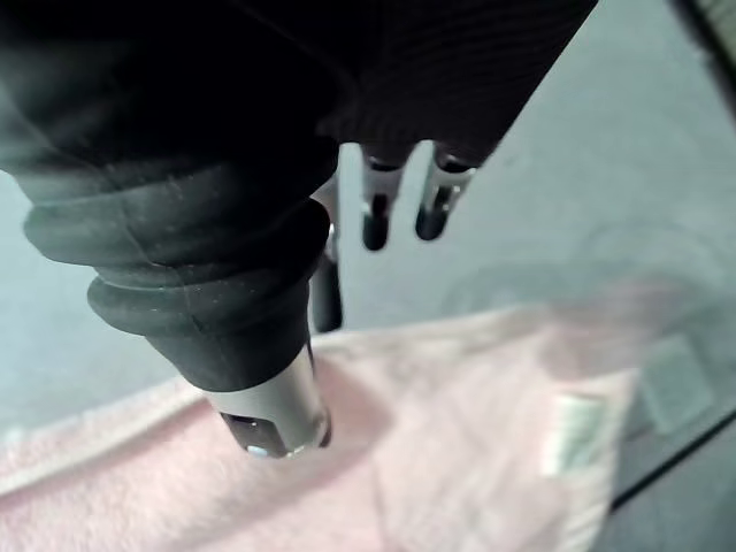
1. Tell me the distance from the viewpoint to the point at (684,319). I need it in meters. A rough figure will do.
0.35 meters
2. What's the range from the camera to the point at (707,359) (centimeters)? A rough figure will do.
34 centimeters
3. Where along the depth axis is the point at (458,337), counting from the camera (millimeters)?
310 millimeters
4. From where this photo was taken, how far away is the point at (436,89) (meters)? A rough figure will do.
0.07 meters
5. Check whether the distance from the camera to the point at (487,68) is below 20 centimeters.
Yes
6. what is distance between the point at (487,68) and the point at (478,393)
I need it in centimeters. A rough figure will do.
28 centimeters
